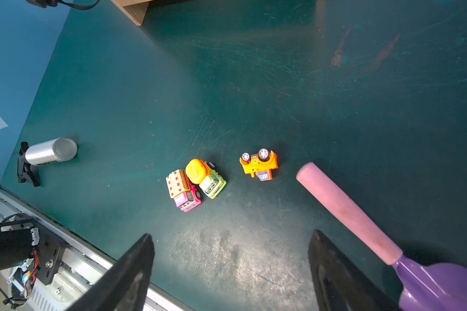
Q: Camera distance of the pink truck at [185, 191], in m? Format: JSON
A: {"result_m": 0.250}
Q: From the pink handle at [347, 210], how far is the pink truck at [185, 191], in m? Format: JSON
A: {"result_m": 0.187}
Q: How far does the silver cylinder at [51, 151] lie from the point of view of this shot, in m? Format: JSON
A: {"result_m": 0.375}
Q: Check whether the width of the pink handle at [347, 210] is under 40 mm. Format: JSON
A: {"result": true}
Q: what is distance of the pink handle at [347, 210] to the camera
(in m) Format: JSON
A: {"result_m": 0.180}
